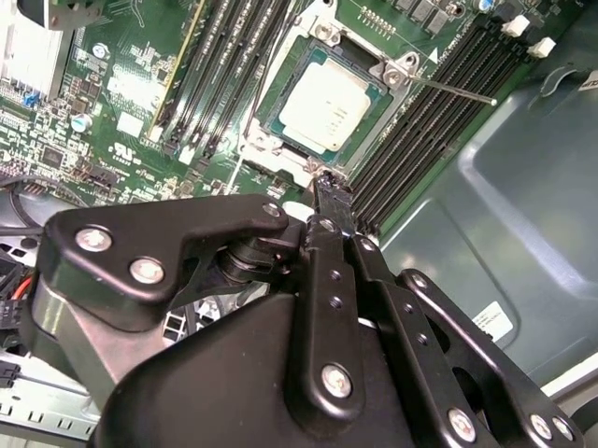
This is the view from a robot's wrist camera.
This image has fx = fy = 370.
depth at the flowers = no flowers in view
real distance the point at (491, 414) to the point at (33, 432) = 30.2 cm
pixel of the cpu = (325, 100)
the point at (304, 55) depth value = 20.0 cm
